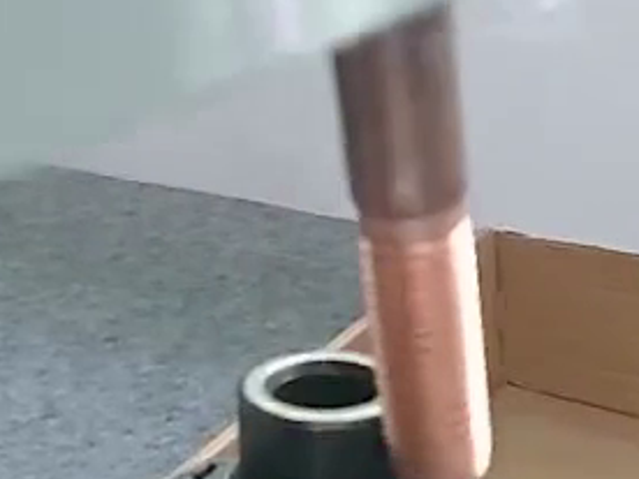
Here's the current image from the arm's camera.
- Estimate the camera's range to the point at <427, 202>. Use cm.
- 8.4 centimetres.
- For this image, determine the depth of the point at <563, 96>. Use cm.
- 49.9 centimetres.
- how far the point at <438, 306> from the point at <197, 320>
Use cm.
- 37.7 centimetres.
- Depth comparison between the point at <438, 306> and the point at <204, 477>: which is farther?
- The point at <204, 477>.
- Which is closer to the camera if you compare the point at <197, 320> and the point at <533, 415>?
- The point at <533, 415>.
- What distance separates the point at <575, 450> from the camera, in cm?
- 35.0 centimetres.
